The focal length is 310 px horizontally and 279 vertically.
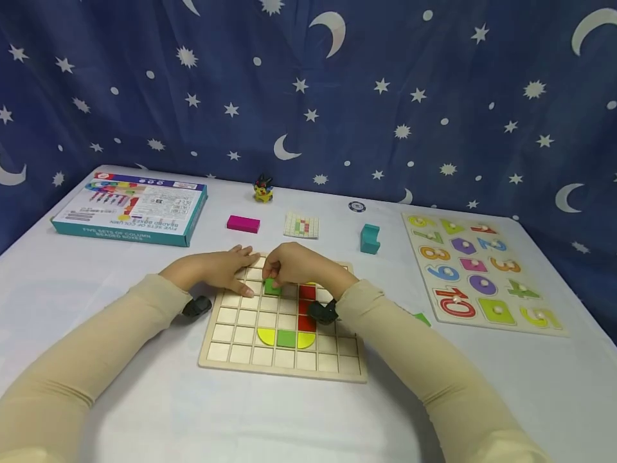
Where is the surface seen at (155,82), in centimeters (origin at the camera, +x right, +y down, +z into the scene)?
(-26.8, -29.0, 52.0)

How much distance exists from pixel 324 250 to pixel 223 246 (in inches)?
7.42

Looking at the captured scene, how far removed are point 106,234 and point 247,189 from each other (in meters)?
0.303

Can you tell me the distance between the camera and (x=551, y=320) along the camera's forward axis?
0.554 m

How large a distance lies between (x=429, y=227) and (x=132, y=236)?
1.958ft

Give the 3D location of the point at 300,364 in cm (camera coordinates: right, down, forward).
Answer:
(-1.2, 19.6, 40.8)

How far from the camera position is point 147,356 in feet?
1.226

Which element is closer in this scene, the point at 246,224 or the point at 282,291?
the point at 282,291

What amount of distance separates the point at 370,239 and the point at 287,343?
0.955 feet

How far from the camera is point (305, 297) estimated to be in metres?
0.489

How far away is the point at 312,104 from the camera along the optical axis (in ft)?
1.850

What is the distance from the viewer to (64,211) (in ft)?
1.632

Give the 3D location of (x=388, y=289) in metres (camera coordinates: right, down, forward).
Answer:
(0.136, 0.111, 0.542)

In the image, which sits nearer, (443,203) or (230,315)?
(230,315)

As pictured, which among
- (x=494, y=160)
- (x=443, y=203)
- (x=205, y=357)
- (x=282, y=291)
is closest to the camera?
(x=205, y=357)

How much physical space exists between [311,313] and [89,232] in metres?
0.402

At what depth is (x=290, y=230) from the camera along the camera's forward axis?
612 mm

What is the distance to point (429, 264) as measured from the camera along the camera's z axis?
606 millimetres

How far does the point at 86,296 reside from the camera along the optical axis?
410 mm

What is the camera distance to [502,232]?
2.402 feet

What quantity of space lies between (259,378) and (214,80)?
0.527 meters

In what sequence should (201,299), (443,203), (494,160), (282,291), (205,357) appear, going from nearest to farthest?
(205,357) < (201,299) < (282,291) < (494,160) < (443,203)
